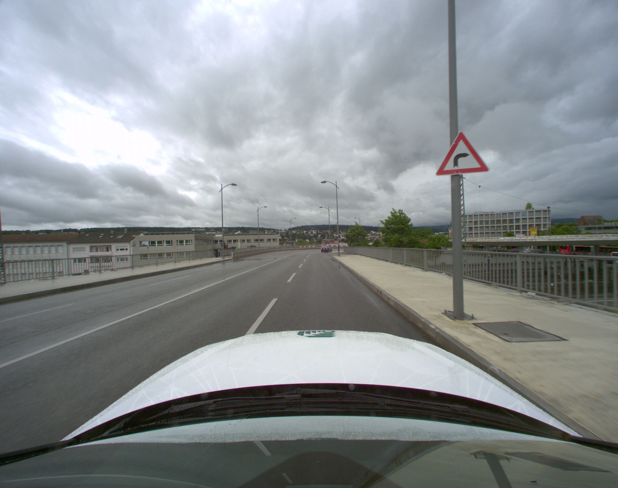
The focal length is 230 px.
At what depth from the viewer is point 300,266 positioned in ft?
53.2

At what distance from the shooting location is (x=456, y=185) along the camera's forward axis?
68.6ft

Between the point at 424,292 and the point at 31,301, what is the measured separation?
38.7 feet

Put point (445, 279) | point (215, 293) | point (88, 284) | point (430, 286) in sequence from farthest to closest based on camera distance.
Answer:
point (88, 284) > point (445, 279) > point (215, 293) > point (430, 286)

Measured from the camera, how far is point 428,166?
14.1 feet

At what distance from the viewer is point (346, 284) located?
8.57m

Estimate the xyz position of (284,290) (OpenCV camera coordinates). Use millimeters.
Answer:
(-951, 1549, 7530)

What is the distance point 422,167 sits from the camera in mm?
4328

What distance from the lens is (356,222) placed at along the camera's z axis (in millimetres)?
38702

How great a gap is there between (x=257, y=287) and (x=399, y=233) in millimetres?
25119

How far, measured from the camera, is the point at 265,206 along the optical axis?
43171 mm

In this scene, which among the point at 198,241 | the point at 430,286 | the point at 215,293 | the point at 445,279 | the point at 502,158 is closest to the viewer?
the point at 502,158

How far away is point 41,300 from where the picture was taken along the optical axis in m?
7.34

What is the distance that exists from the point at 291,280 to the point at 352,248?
23.6 m

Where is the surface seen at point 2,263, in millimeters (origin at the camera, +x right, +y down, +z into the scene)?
(-13103, 854, 9764)

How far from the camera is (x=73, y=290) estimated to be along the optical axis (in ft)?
30.5

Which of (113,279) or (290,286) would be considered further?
(113,279)

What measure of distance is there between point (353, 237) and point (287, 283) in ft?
103

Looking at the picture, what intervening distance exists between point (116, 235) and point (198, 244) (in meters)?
20.4

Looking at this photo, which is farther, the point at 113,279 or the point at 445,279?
the point at 113,279

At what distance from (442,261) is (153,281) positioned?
502 inches

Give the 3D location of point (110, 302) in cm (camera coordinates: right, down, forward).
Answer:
(-580, 168, 662)

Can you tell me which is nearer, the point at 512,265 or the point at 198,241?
the point at 512,265
